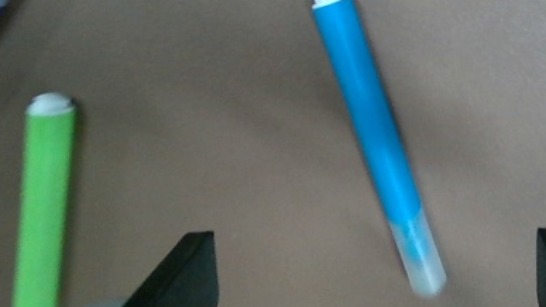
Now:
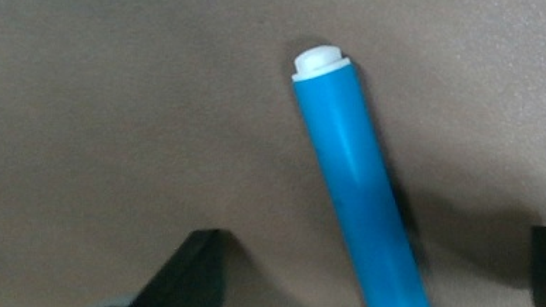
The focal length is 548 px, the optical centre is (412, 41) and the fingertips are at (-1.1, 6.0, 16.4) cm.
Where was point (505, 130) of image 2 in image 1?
[453, 40]
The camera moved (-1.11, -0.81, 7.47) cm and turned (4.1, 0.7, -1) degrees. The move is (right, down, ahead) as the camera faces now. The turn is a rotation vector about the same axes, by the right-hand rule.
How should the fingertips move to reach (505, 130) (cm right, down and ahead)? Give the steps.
Same point in image 1: (453, 40)
Lens distortion: small
Without the rotation = (453, 40) rotated by (-4.1, -0.7, 1) degrees = (446, 80)
Parallax in x = 446 - 505 = -59 px
Pixels from centre = 446 - 412 = 34 px
Depth = (focal length · move right - pixels from centre · move ahead) / parallax = (548 · (-1.11) - 34 · 7.47) / (-59) = (-608.28 - 253.98) / (-59) = -862.26 / (-59) = 14.6 cm
Right of the camera = (x - centre x) · depth / focal length = (505 - 412) · 14.6 / 548 = 2.5 cm
Down from the camera = (y - centre y) · depth / focal length = (130 - 41) · 14.6 / 548 = 2.4 cm
From the fingertips = (right, down, depth) - fingertips = (2.5, 2.4, 14.6) - (-1.1, 6.0, 16.4) = (3.6, -3.6, -1.8) cm
Would closing now pinch that exact spot? no
